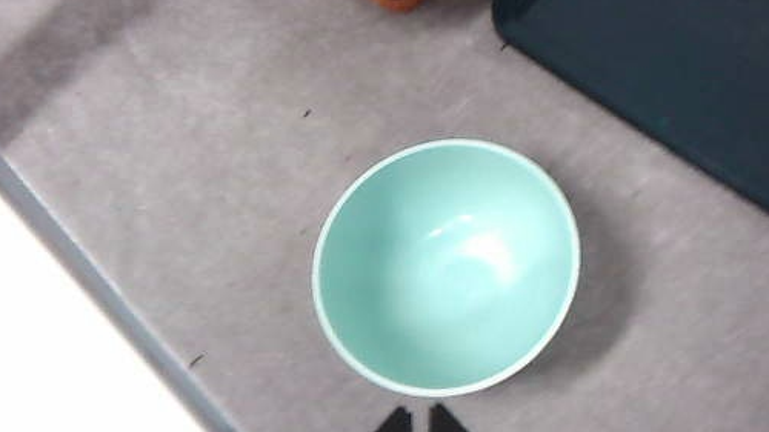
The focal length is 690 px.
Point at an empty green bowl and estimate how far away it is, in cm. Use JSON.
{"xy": [446, 266], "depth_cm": 35.9}
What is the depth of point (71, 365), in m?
0.397
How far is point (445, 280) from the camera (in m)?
0.357
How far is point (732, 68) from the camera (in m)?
0.360
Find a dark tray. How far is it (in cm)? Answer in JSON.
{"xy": [728, 49], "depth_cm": 36.4}
